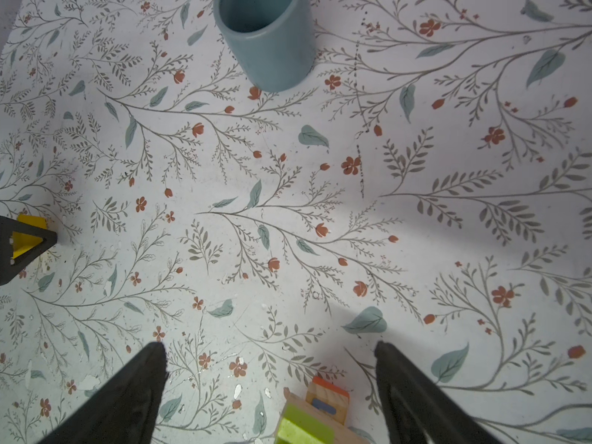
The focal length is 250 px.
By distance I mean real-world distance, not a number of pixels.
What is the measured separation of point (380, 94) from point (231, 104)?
0.15 metres

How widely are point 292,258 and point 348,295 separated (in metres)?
0.06

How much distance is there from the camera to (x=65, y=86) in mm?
326

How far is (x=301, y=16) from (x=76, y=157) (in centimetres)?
32.8

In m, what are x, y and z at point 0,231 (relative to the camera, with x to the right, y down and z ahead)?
(-0.297, 0.009, 0.219)

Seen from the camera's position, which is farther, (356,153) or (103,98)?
(103,98)

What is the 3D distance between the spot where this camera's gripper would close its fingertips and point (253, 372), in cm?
15.5

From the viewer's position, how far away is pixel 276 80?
23.1 centimetres

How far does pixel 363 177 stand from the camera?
8.91 inches

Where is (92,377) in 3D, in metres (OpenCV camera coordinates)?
(-0.228, 0.162, 0.258)

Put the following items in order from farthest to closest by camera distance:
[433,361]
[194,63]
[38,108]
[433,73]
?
[38,108]
[194,63]
[433,73]
[433,361]

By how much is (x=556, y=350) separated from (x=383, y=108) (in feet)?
0.68

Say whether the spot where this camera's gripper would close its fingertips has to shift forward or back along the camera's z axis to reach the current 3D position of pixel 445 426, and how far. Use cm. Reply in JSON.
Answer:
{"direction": "back", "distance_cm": 3.1}

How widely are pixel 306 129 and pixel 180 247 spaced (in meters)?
0.17

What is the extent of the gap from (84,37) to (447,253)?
52.7 cm

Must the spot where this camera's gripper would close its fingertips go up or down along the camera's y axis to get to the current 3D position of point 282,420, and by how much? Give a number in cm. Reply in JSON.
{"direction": "down", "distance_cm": 5.8}

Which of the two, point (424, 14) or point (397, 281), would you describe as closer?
point (397, 281)

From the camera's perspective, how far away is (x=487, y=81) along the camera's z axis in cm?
21.6

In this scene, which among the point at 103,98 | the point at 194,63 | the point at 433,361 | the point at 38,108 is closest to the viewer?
the point at 433,361

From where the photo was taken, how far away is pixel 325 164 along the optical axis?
0.769 feet

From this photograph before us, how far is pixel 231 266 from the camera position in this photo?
24.1 centimetres

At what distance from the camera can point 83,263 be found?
0.28m

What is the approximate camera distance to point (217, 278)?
24.3cm

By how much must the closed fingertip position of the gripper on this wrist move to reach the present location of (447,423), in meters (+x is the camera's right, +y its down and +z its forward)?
(0.046, -0.003, -0.031)

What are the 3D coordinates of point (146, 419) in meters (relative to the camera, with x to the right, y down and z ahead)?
(-0.049, 0.060, 0.078)

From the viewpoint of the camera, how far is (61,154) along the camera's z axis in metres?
0.31
